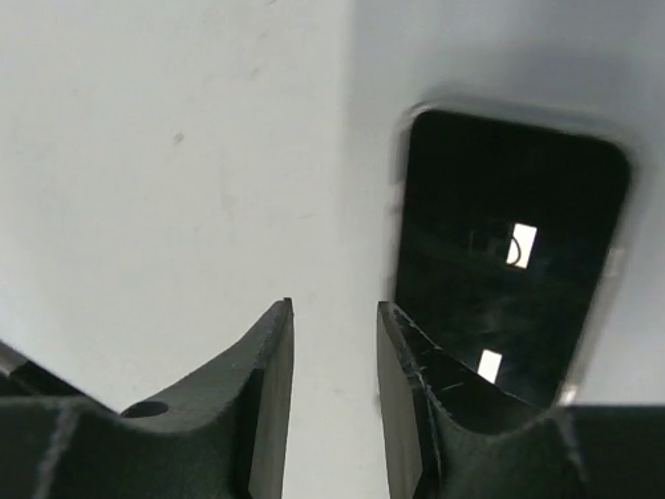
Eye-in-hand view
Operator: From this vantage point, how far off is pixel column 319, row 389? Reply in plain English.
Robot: The distance between the camera and pixel column 319, row 389 comes out to 0.265 metres.
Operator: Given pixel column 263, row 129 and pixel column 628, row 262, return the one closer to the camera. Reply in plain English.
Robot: From the camera's viewpoint, the closer of pixel column 263, row 129 and pixel column 628, row 262 is pixel column 628, row 262.
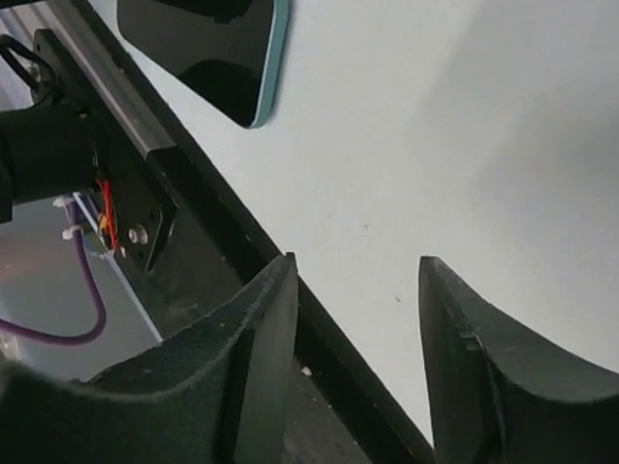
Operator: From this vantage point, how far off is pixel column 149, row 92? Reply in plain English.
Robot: The distance between the camera and pixel column 149, row 92 comes out to 0.366 metres.
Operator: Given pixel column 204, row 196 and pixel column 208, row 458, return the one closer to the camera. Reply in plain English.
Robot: From the camera's viewpoint, the closer of pixel column 204, row 196 and pixel column 208, row 458 is pixel column 208, row 458.
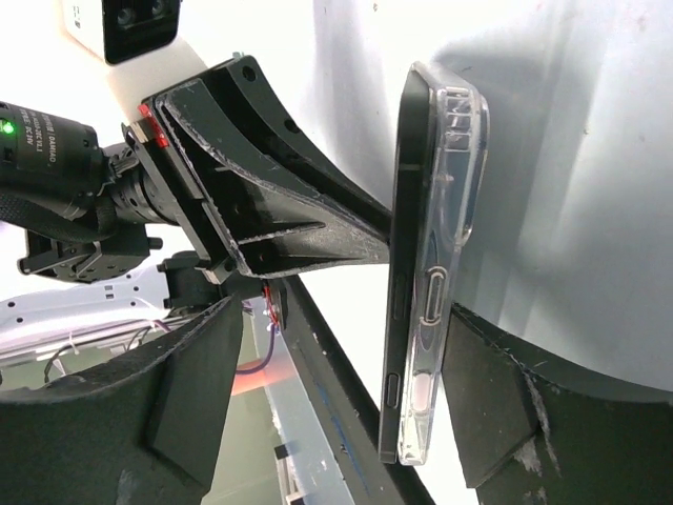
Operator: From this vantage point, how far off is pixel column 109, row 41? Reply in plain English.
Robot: The distance between the camera and pixel column 109, row 41 comes out to 0.172 metres.
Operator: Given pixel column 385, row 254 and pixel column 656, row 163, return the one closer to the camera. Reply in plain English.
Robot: From the camera's viewpoint, the closer of pixel column 385, row 254 and pixel column 656, row 163 is pixel column 656, row 163.
